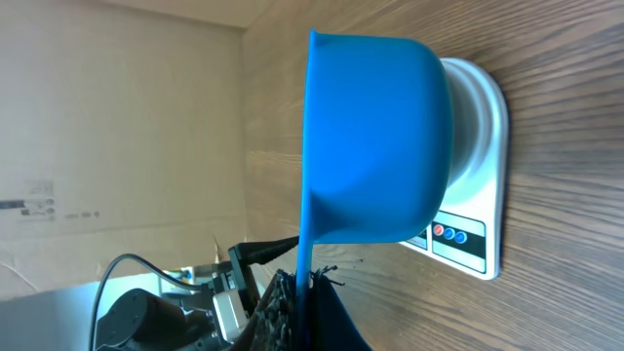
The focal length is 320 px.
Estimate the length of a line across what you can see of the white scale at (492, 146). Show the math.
True span ≈ 19.8 cm
Edge pixels: (448, 264), (489, 75)
Span in pixels = √((489 - 448)² + (264 - 75)²) = 193 px
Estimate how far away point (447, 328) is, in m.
0.372
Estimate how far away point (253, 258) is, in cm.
38.7
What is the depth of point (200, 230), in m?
1.050
